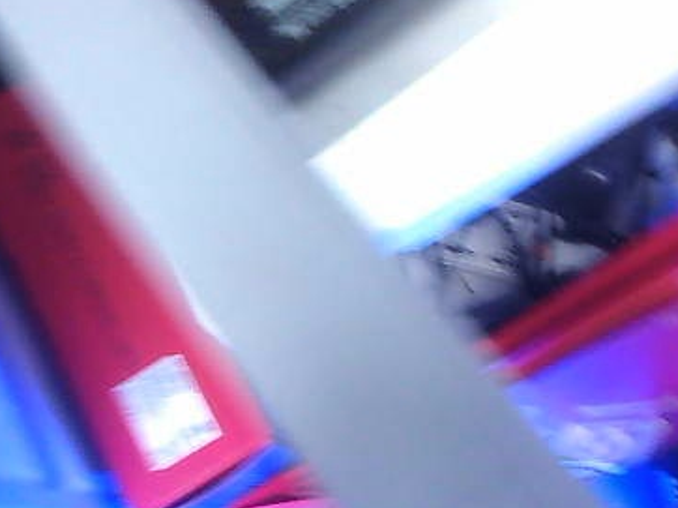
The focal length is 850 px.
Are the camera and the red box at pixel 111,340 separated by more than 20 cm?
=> Yes
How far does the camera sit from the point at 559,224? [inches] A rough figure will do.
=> 28 in
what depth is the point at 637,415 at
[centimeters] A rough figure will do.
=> 63 cm
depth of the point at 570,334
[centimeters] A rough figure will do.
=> 56 cm
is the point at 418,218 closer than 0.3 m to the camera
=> No
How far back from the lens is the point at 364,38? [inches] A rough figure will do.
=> 17 in
